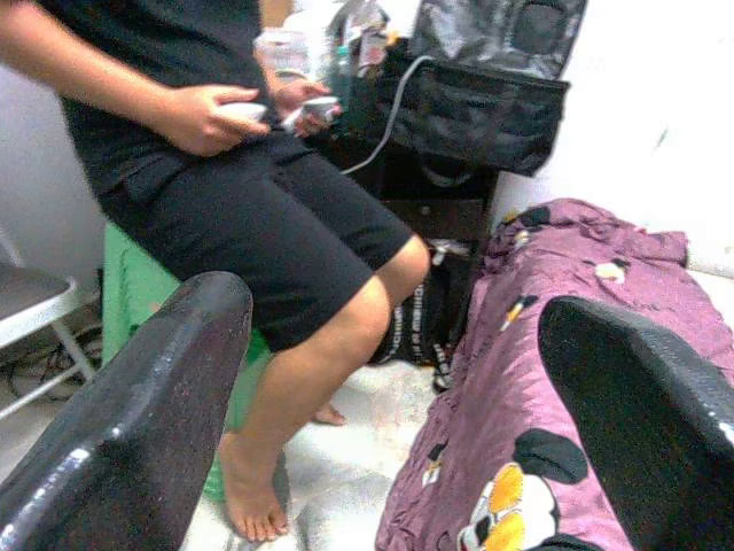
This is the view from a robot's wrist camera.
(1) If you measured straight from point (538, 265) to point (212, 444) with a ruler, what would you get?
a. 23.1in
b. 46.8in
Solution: b.
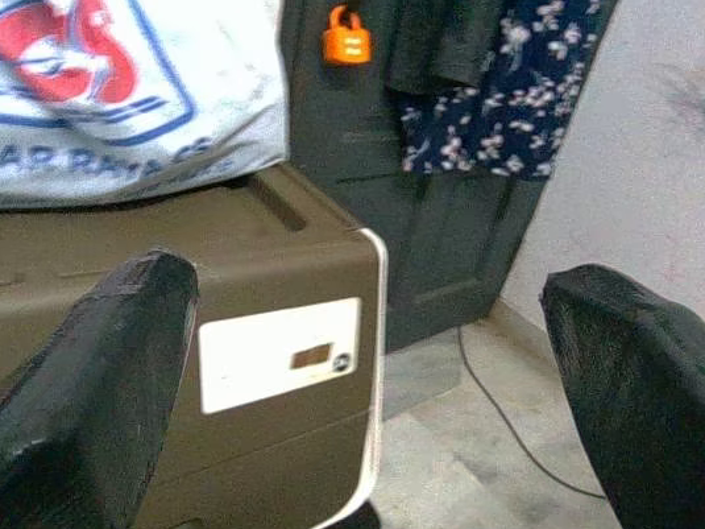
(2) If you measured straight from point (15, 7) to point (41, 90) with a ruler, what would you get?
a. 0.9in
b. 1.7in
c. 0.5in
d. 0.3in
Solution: b.
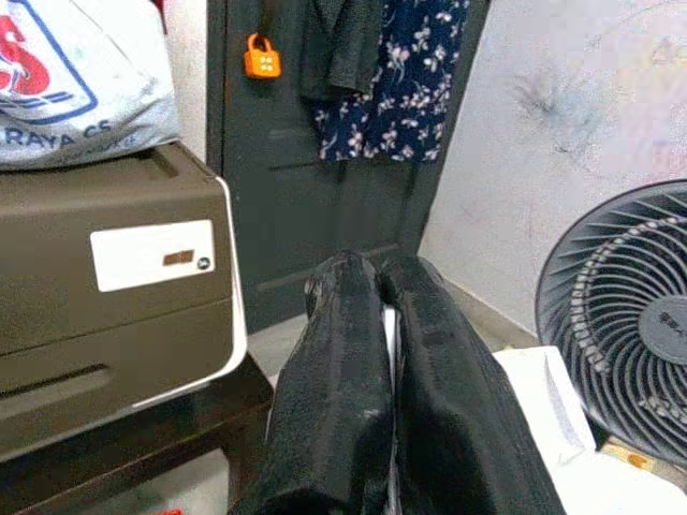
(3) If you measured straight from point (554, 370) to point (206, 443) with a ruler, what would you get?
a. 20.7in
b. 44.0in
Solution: a.
